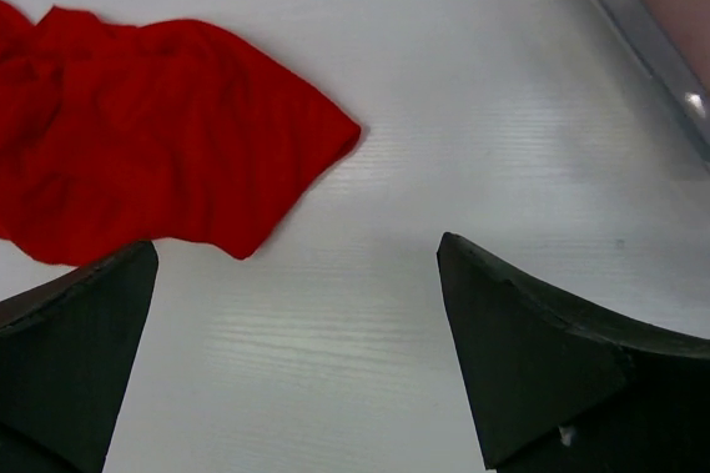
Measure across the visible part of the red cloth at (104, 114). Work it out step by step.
Real size ~ 18.1 cm
Opposite edges: (53, 262), (135, 27)
Size in the image = sqrt((135 - 53)**2 + (262 - 27)**2) = 249 px
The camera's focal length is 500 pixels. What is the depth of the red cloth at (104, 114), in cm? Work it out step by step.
Distance = focal length * real size / size in the image = 500 * 18.1 / 249 = 36.3 cm
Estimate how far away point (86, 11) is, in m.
0.358
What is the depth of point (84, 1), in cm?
36.2
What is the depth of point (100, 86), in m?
0.347
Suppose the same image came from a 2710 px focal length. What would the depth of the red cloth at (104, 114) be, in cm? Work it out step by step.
Distance = focal length * real size / size in the image = 2710 * 18.1 / 249 = 197.0 cm
